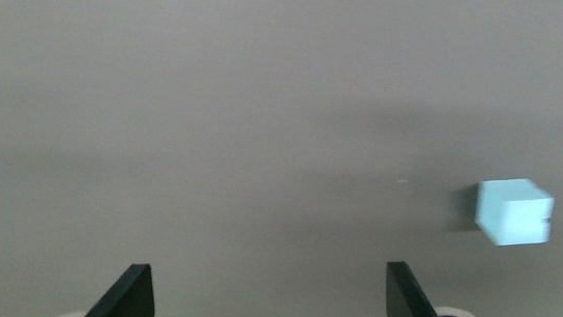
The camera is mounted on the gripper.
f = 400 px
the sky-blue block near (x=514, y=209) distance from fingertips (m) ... 0.40
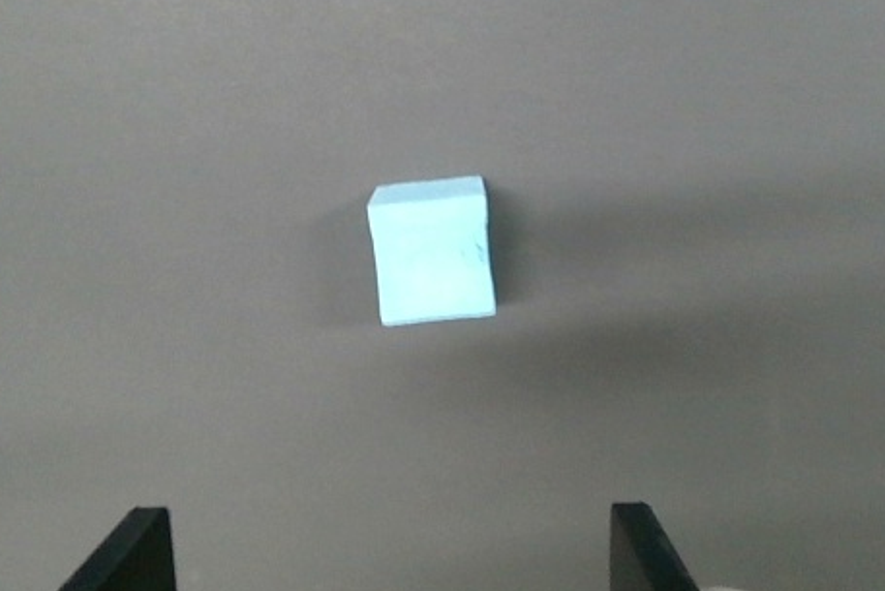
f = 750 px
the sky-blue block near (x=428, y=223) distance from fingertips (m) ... 0.22
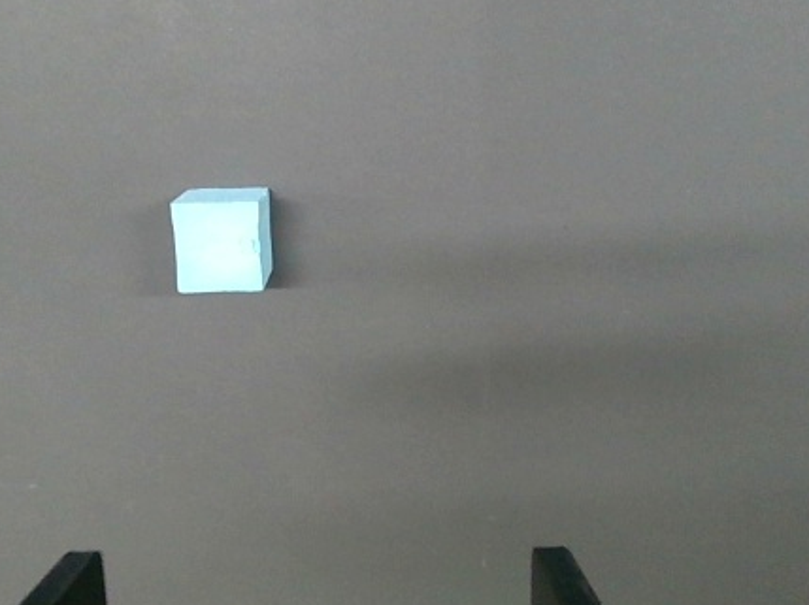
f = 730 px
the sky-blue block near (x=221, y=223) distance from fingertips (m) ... 0.35
